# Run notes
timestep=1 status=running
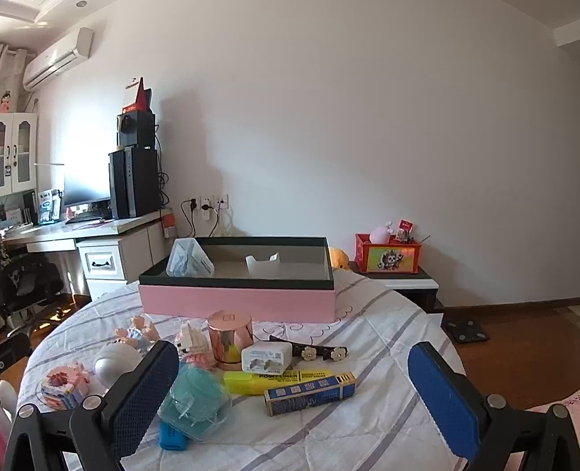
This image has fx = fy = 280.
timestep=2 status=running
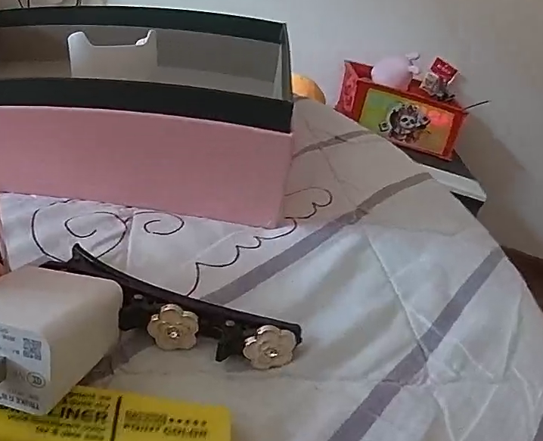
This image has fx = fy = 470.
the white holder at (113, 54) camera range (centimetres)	25.2
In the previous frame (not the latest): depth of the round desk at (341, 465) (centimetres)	13.6
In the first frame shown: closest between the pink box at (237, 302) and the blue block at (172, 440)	blue block
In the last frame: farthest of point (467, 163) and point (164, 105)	point (467, 163)
